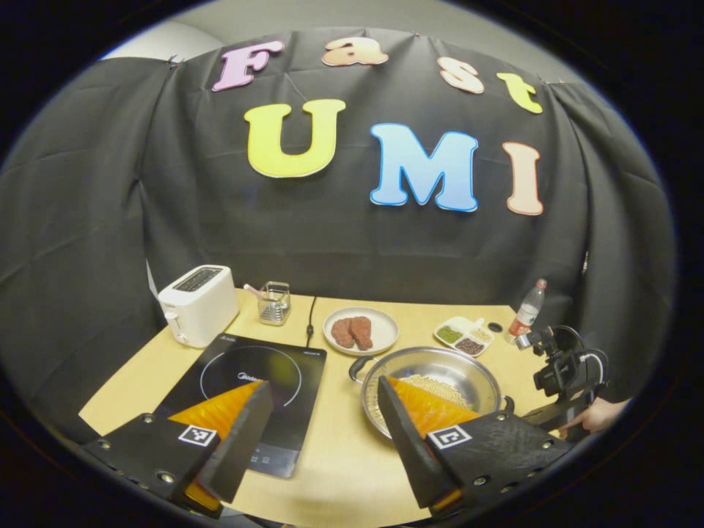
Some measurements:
| depth reading for the surface at (369, 320) (inches) | 26.8 |
| depth reading for the surface at (320, 338) (inches) | 23.9 |
| depth reading for the surface at (308, 237) (inches) | 28.7 |
